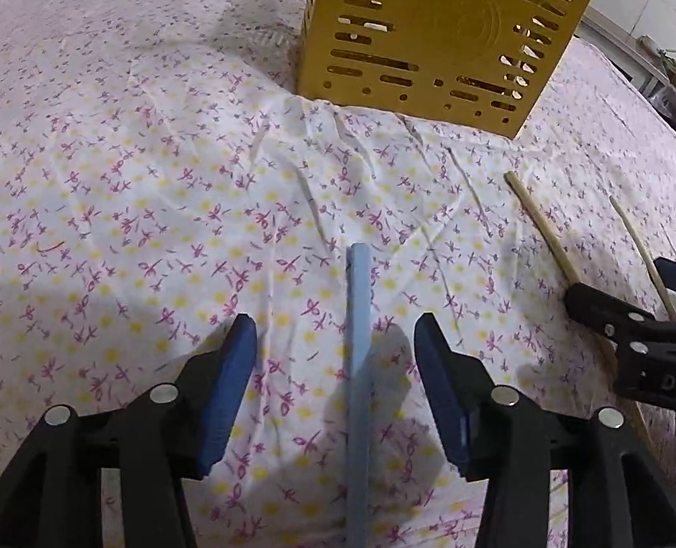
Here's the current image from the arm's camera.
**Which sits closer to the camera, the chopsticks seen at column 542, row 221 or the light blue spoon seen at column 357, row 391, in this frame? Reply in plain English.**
Comparing the chopsticks seen at column 542, row 221 and the light blue spoon seen at column 357, row 391, the smaller distance from the camera belongs to the light blue spoon.

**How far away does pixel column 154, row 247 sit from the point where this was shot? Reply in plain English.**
The distance between the lens and pixel column 154, row 247 is 12.9 cm.

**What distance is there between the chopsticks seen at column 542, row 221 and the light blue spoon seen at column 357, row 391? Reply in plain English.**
The vector from the chopsticks seen at column 542, row 221 to the light blue spoon seen at column 357, row 391 has a length of 13.7 cm.

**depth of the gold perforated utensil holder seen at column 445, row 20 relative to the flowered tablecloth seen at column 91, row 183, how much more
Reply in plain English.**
Along the optical axis, the gold perforated utensil holder seen at column 445, row 20 is offset behind the flowered tablecloth seen at column 91, row 183 by 2.1 cm.

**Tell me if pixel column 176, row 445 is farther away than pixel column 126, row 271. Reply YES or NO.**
NO

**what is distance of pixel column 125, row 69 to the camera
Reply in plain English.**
In camera coordinates, pixel column 125, row 69 has a depth of 17.6 cm.

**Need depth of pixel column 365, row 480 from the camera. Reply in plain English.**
The photo places pixel column 365, row 480 at a depth of 10.6 cm.

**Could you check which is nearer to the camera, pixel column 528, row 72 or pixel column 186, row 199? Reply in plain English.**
Comparing pixel column 528, row 72 with pixel column 186, row 199, the nearer to the camera is pixel column 186, row 199.

